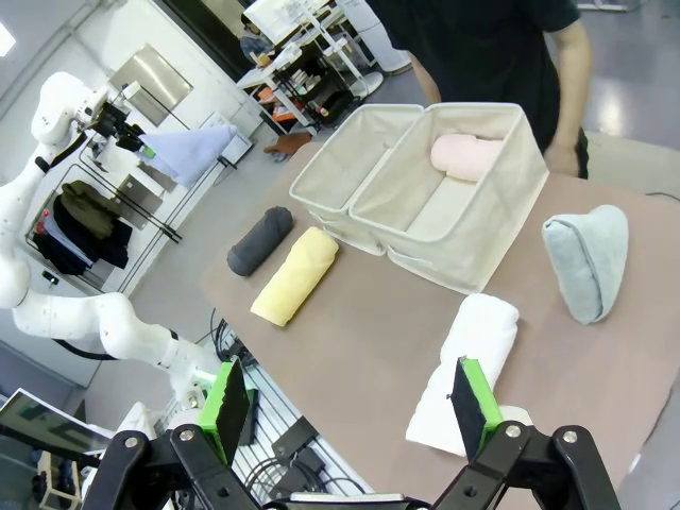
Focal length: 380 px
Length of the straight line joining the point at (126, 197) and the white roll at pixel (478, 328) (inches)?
about 167.2 in
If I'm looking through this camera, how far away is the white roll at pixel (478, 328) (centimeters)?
about 46.9 cm
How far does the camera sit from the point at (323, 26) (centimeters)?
about 282.5 cm
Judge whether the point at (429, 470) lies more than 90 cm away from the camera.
no
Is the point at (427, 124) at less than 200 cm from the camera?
yes
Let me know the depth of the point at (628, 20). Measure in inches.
about 69.6 in
